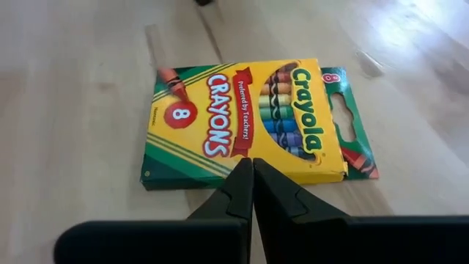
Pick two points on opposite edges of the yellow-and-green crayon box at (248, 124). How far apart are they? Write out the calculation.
True size ~ 9.5 cm
Edges: (148, 129), (332, 120)
Apparent size = sqrt((332 - 148)**2 + (129 - 120)**2) = 184 px
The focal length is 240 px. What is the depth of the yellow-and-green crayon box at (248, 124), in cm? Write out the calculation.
Distance from the camera = focal length * true size / apparent size = 240 * 9.5 / 184 = 12.4 cm
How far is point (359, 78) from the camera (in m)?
0.145
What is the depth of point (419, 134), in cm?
12.4
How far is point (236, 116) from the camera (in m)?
0.126
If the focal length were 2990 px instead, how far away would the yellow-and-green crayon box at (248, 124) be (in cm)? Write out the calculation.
Distance from the camera = focal length * true size / apparent size = 2990 * 9.5 / 184 = 154.4 cm
